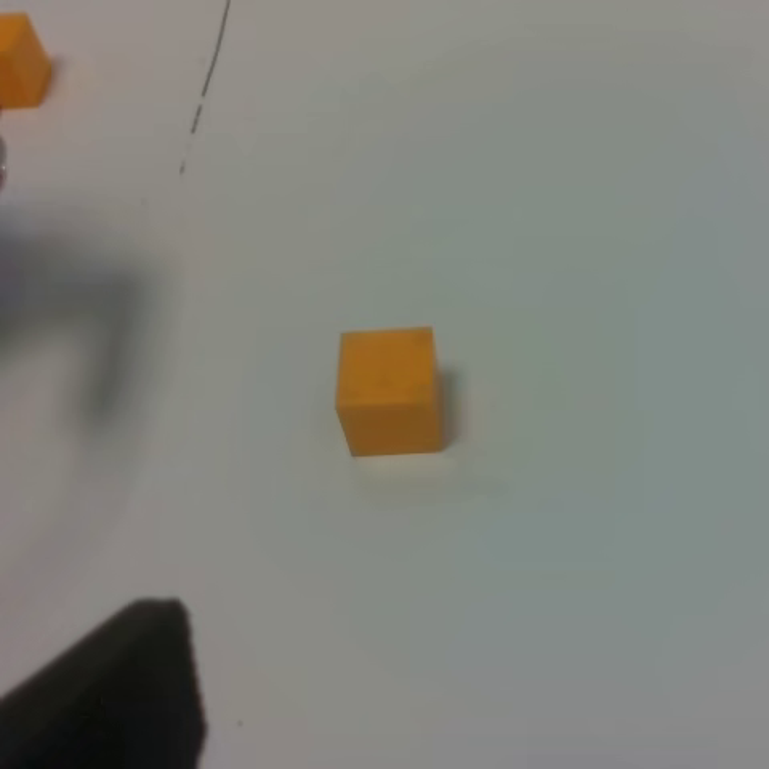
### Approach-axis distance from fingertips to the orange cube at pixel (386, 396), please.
~24.7cm

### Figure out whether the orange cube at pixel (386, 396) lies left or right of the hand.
left

